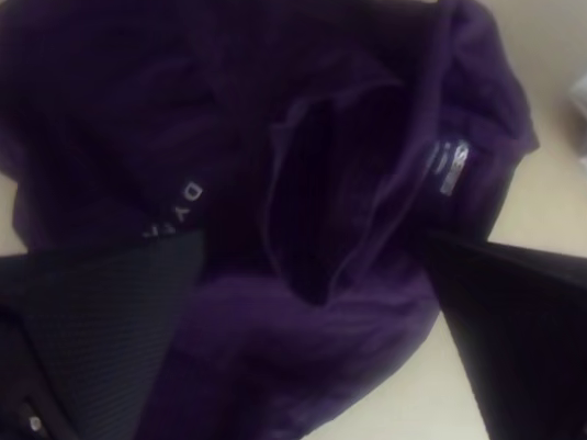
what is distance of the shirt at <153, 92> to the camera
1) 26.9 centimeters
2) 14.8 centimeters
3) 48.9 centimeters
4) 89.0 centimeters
1
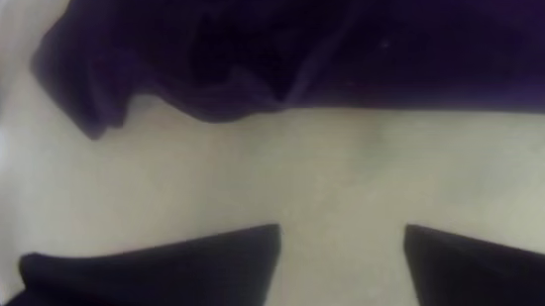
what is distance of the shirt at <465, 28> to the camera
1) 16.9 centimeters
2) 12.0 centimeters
2
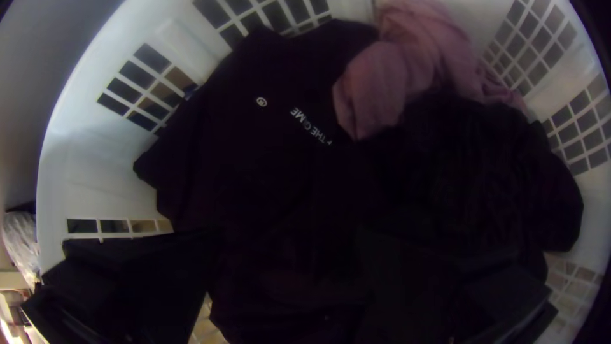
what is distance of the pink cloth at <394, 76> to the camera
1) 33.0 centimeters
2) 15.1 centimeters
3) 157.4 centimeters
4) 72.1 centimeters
2
